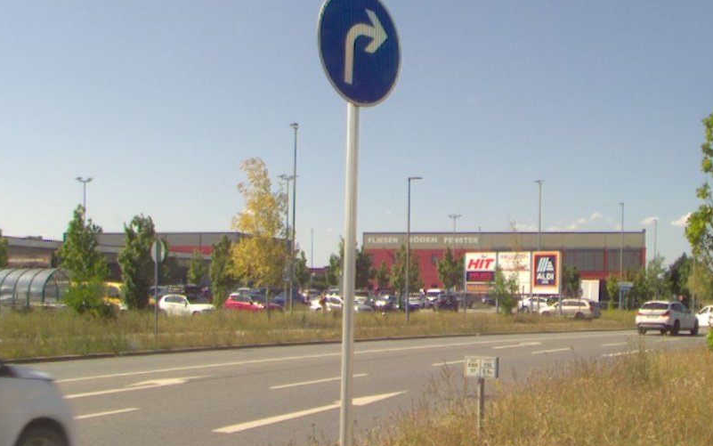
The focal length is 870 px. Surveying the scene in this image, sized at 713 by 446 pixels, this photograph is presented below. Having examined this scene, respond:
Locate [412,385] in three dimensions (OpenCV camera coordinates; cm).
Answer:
(97, 265, 1462)

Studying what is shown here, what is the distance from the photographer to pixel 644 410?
28.8 feet

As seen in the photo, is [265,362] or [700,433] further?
[265,362]

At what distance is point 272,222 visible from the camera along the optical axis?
37497 millimetres

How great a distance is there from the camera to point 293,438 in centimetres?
920

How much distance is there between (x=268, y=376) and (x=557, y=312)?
5082 centimetres

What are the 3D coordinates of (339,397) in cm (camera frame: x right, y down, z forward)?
(-23, 248, 1281)

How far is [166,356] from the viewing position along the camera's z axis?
20731 mm

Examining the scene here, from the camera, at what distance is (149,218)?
40.3 meters

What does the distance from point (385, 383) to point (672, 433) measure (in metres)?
8.24

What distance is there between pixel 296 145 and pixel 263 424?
130 ft

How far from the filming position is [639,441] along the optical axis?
24.9 feet

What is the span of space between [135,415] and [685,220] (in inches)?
552

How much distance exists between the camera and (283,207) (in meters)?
38.0

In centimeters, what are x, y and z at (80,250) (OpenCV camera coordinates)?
(-1701, 170, 5536)

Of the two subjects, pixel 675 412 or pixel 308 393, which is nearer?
pixel 675 412

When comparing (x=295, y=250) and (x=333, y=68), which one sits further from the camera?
(x=295, y=250)

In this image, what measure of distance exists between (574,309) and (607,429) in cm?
5604

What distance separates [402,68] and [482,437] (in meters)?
4.12

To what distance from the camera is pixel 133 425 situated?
987 centimetres

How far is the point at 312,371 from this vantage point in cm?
1674

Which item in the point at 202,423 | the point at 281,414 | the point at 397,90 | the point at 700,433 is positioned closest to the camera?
the point at 397,90

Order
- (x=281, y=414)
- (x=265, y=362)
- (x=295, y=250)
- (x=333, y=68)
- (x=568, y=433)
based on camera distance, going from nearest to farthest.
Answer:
1. (x=333, y=68)
2. (x=568, y=433)
3. (x=281, y=414)
4. (x=265, y=362)
5. (x=295, y=250)
